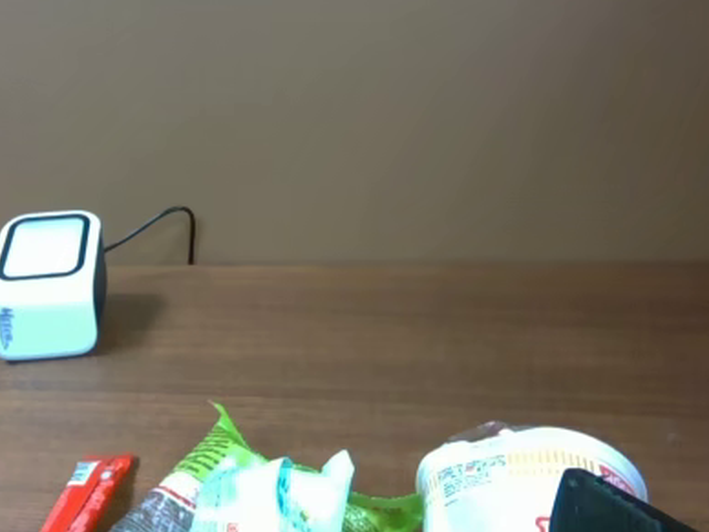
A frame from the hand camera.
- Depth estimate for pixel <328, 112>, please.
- 57.6 centimetres
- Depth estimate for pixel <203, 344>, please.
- 48.6 centimetres
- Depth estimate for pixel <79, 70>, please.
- 54.1 centimetres
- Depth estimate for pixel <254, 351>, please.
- 48.0 centimetres
